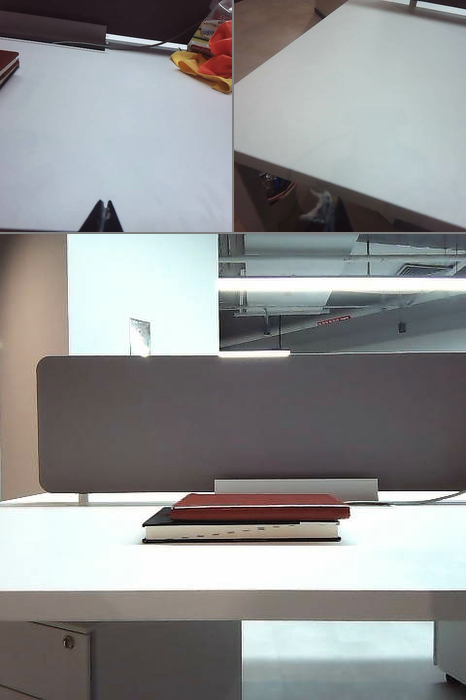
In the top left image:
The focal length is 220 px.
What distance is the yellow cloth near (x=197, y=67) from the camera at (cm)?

63.4 cm.

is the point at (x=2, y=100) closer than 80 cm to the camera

Yes.

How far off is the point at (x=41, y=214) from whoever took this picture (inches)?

9.0 in.

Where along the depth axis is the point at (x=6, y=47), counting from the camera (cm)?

60.0 cm.

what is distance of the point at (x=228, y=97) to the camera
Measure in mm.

531 mm.

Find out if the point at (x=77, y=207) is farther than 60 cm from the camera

No.

